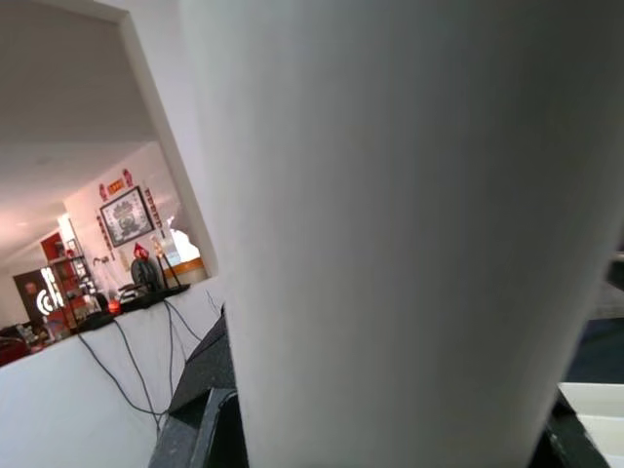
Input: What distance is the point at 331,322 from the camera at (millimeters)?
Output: Somewhere near 51 millimeters.
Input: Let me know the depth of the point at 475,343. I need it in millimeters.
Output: Maybe 51 millimeters.
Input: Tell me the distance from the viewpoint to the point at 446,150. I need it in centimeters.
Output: Roughly 4.3 centimeters.
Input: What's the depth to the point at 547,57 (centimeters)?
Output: The point at 547,57 sits about 4.2 centimeters away.
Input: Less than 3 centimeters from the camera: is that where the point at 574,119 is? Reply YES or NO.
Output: NO
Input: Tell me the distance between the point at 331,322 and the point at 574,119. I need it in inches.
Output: Straight line: 1.4 inches.
